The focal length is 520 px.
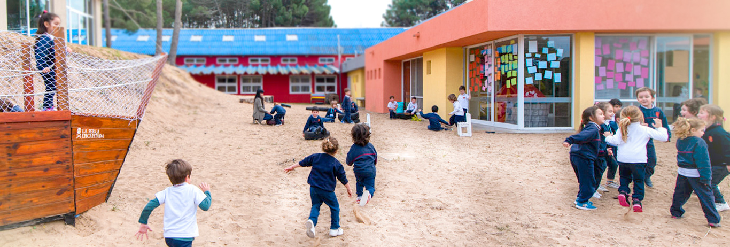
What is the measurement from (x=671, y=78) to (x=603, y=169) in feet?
21.3

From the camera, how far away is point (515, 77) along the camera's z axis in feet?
36.9

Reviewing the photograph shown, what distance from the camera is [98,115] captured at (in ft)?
18.6

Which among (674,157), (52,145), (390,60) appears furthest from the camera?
(390,60)

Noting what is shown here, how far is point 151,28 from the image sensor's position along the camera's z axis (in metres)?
30.7

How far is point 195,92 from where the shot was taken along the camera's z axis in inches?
693

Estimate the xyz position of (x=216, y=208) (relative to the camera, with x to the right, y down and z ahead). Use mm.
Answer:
(-1762, 1009, 6184)

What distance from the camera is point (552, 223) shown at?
5.80 meters

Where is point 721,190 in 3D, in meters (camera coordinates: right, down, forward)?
(4.75, 0.89, 6.97)

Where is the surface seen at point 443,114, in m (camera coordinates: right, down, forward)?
(2.09, -0.25, 13.88)

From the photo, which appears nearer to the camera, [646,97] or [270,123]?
[646,97]

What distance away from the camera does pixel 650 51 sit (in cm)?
1120

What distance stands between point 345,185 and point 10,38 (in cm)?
802

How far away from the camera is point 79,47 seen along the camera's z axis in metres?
13.2

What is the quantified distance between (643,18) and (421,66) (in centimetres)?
682

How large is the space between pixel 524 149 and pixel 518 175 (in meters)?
1.67

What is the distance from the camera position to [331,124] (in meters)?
12.6

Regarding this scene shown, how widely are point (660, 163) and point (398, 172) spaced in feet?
13.9

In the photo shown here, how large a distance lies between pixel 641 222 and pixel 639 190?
1.25 ft

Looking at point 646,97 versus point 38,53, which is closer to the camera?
point 38,53

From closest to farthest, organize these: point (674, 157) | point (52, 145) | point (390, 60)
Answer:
point (52, 145) < point (674, 157) < point (390, 60)

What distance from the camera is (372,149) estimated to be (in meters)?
5.80

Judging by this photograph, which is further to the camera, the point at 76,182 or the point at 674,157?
the point at 674,157
